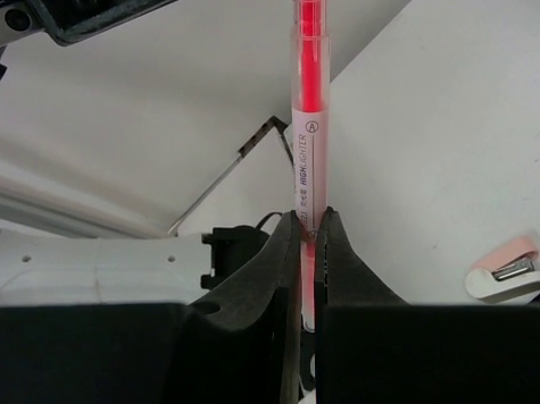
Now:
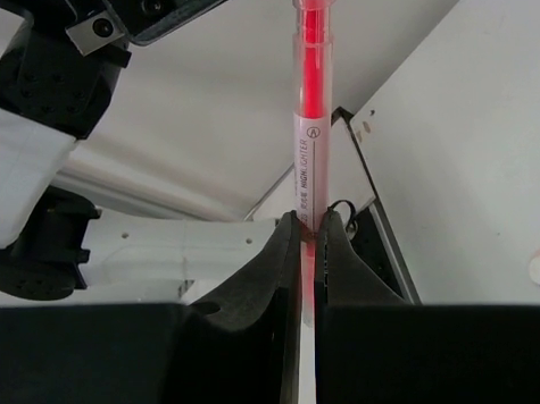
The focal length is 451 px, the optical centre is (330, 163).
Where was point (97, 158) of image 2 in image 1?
out of view
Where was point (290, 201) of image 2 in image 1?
[214, 215]
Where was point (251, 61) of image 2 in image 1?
[180, 64]
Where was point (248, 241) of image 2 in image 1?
[171, 259]
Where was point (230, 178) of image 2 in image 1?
[152, 188]
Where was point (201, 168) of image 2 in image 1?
[120, 177]
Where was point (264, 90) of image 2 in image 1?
[193, 95]
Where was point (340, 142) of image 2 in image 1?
[272, 152]
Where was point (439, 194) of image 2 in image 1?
[374, 207]
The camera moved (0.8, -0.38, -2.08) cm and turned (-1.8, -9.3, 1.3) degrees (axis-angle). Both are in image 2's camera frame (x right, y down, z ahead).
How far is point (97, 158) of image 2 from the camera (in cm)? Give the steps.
In image 1: out of view, so can't triangulate
Estimated depth ≈ 73.3 cm
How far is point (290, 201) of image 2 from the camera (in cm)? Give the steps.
In image 1: (214, 215)
Lens distortion: small
With the camera's turn undone = (214, 215) rotated by (1.8, 9.3, -1.3) degrees = (291, 201)
Parallax in x = 291 - 290 = 1 px, too small to triangulate
Estimated depth ≈ 78.3 cm
